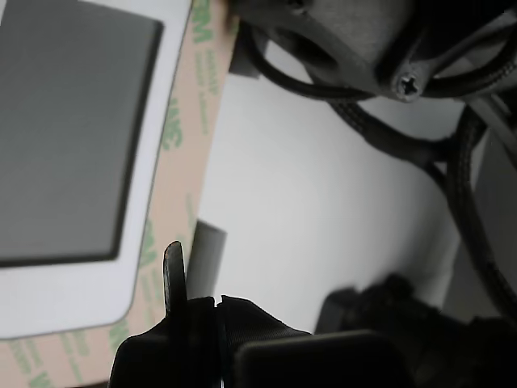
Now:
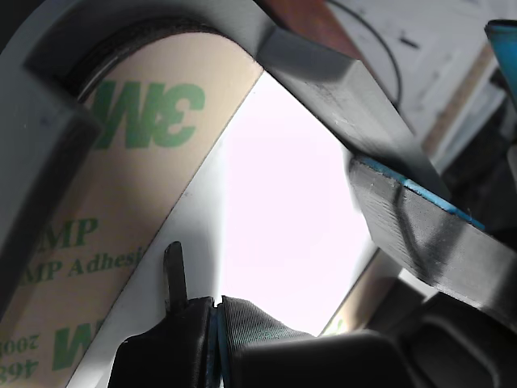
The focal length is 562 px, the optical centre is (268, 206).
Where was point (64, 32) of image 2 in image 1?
out of view
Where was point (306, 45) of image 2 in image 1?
out of view
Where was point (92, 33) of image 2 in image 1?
out of view
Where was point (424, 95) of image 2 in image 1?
out of view
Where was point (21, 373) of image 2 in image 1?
out of view
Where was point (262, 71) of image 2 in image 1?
out of view
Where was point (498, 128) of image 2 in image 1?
out of view
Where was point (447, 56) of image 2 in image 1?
out of view
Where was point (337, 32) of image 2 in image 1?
out of view
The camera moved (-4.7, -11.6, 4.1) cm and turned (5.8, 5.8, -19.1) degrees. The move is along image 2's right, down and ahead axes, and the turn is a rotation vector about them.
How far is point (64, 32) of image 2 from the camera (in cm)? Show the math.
Match in image 1: out of view, so can't triangulate
Depth ≈ 7.7 cm
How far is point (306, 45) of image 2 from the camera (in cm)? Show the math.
Match in image 1: out of view, so can't triangulate
Depth ≈ 10.5 cm
